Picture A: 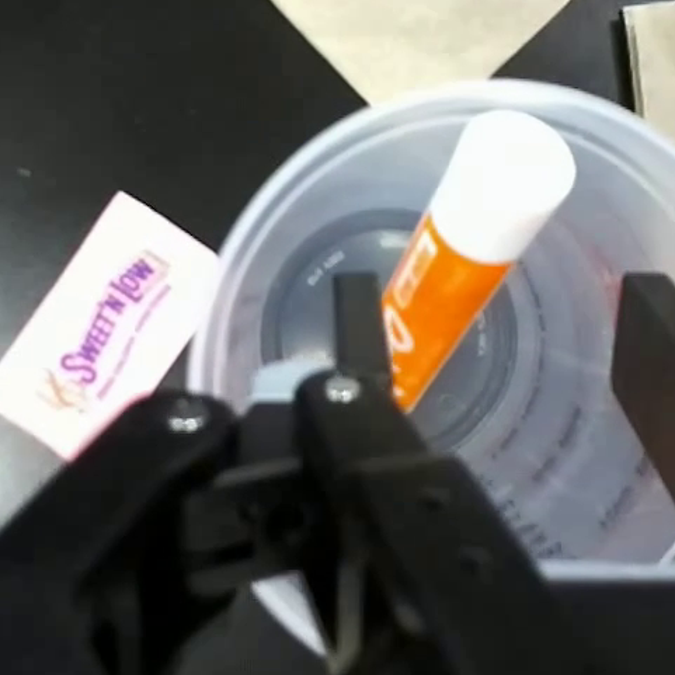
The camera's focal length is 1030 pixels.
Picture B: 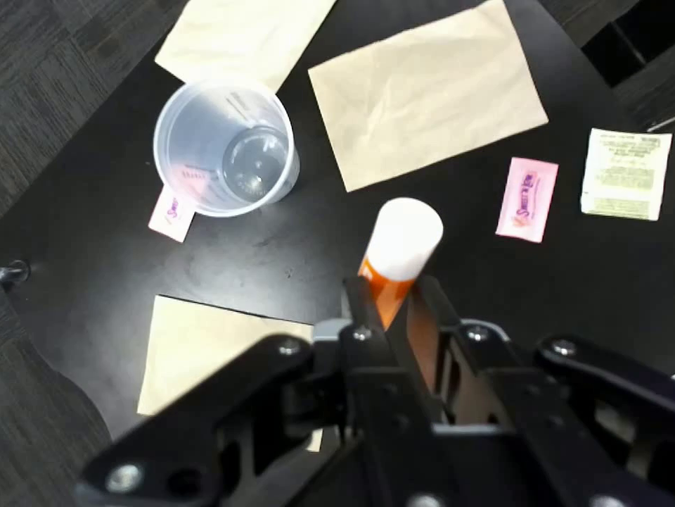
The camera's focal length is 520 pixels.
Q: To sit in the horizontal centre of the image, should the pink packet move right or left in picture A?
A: Right.
